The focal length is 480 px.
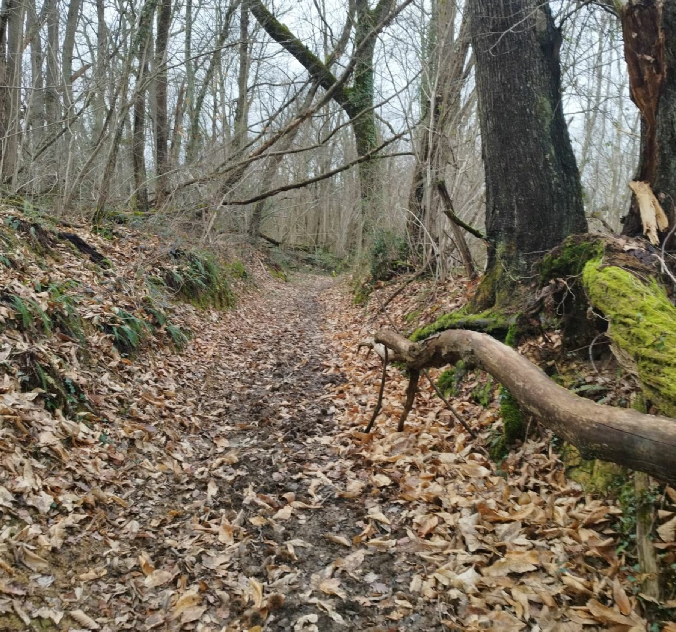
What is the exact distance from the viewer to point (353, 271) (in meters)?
16.8

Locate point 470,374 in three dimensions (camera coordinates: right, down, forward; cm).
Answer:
(149, 66, 536)

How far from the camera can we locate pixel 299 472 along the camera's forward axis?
438cm

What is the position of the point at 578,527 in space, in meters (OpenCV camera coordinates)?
(1.49, 1.31, 2.94)

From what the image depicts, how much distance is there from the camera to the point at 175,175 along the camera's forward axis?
13156mm

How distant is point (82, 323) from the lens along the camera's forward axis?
5762 mm

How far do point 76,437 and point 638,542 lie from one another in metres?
4.20

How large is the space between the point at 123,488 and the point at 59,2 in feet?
42.6

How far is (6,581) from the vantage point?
2641mm

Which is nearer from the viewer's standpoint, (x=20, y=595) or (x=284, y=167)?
(x=20, y=595)

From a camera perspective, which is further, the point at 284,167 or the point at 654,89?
the point at 284,167

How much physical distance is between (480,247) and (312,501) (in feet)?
24.0

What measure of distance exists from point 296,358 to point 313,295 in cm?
968

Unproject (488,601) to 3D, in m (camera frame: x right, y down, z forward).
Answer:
(0.85, 1.60, 2.67)

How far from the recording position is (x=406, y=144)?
14.8 meters

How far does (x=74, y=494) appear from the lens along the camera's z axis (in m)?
3.56

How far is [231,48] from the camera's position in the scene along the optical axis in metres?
15.5

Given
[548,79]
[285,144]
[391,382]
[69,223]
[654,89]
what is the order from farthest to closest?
[285,144] > [69,223] > [391,382] > [548,79] > [654,89]

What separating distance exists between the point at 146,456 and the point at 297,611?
2314mm

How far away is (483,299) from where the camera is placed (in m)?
5.78

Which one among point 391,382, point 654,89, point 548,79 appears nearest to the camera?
point 654,89

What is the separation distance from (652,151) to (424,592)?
13.8 feet

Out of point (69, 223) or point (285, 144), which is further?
point (285, 144)
